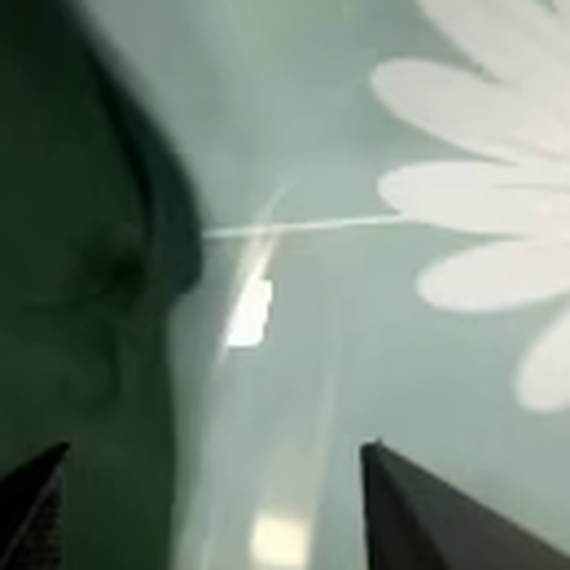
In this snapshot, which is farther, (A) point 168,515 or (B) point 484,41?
(A) point 168,515

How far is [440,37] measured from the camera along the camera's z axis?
17.2 centimetres

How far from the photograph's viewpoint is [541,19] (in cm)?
16.4

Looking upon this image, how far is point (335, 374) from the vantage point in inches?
8.93

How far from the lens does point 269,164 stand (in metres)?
0.202

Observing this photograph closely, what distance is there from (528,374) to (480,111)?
57mm

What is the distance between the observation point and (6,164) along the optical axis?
22.4cm

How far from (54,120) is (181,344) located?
6.3cm

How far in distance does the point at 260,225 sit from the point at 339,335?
3.0 cm

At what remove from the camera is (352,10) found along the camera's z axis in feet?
0.578

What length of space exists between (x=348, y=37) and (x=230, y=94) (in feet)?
0.094

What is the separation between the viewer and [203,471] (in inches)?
10.53

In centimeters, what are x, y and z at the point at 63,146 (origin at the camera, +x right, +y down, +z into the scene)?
(-4.8, -3.0, 21.5)

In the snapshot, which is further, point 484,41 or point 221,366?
point 221,366

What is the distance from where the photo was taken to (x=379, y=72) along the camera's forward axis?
18.1 cm

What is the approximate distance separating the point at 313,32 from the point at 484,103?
3.3cm

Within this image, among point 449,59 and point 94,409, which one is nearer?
point 449,59

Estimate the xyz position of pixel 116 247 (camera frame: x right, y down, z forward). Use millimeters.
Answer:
(-38, -8, 226)

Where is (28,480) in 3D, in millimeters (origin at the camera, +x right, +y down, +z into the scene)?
(-44, 34, 170)

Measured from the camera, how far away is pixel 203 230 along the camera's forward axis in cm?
21.9

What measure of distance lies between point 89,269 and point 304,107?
0.233 feet
